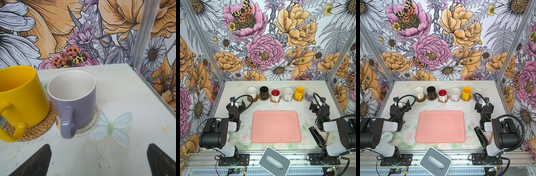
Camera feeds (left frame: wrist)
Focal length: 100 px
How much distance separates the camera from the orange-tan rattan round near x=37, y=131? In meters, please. Its depth is about 0.22 m.
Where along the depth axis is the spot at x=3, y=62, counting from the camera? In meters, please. Looks like 0.43 m.
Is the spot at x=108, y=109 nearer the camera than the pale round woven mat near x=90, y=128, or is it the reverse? Should be the pale round woven mat near x=90, y=128.
